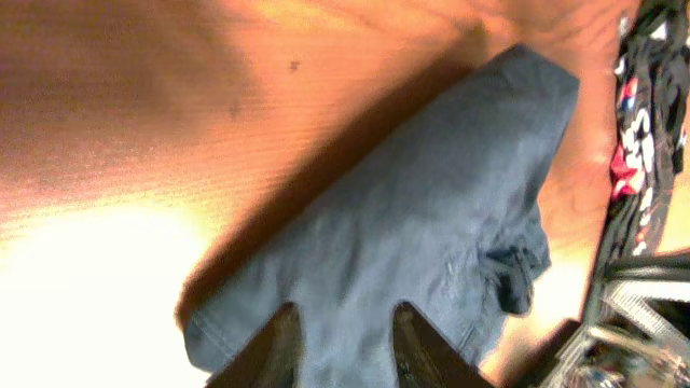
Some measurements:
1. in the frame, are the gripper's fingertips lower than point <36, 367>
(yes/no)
no
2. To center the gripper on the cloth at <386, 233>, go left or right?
right
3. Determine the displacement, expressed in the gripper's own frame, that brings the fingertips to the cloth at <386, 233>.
right 20 mm, down 23 mm, forward 80 mm
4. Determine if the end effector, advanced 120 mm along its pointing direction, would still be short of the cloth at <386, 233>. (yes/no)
no
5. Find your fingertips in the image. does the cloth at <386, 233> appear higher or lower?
higher
